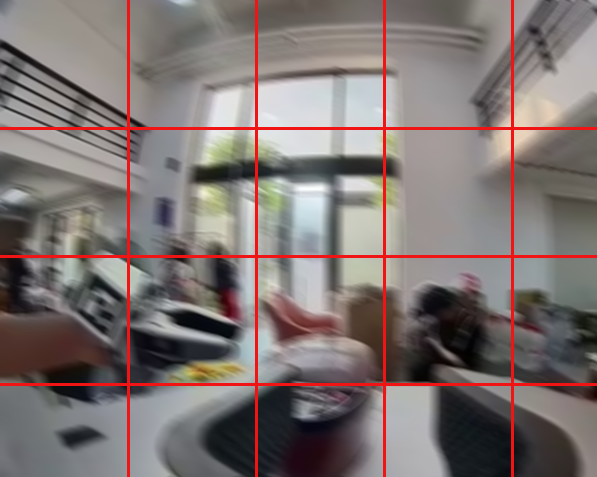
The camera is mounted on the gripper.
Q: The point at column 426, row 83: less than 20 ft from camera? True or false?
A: true
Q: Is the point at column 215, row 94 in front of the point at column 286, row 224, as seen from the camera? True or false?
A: false
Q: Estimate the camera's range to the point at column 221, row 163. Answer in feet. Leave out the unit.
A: 13.5
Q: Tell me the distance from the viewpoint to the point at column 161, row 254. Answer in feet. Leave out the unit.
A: 12.9
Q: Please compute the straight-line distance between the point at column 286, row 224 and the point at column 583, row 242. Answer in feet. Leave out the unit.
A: 15.9
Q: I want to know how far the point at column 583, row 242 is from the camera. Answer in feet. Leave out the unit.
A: 6.9
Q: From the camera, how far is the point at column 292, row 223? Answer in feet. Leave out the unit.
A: 12.1
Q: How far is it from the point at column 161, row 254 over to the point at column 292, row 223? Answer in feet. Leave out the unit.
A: 7.4
